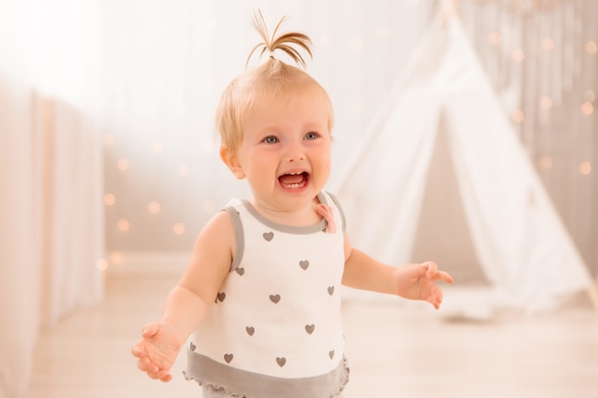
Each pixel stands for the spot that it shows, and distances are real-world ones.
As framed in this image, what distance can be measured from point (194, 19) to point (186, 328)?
296 cm

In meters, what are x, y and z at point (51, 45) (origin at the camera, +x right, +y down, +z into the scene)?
(-0.86, -0.53, 2.55)

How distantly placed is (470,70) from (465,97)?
0.44 ft

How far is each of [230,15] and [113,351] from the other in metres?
2.01

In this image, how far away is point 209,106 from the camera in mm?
3725

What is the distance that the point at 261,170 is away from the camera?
3.34 ft

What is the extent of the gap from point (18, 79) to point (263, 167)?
43.5 inches

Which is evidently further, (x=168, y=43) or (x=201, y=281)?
(x=168, y=43)

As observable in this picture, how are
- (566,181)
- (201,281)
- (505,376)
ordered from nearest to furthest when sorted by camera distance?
(201,281)
(505,376)
(566,181)

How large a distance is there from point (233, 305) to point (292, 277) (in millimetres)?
92

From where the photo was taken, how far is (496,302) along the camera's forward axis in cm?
285

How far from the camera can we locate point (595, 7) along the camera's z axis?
3521mm

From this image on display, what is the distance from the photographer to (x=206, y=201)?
12.3 ft

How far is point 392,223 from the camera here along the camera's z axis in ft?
9.82

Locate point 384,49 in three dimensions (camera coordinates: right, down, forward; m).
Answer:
(0.43, -0.76, 3.72)

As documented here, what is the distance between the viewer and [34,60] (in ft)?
7.63

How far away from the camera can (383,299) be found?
9.65 feet

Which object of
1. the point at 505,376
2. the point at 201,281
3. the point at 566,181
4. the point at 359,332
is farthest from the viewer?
the point at 566,181

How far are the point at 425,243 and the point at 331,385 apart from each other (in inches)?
91.3

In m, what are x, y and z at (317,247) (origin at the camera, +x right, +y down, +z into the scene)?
(0.03, 0.07, 1.06)

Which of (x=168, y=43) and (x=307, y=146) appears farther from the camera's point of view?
(x=168, y=43)

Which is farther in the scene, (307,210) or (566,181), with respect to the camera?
(566,181)

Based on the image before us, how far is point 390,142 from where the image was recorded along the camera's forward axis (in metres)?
3.00
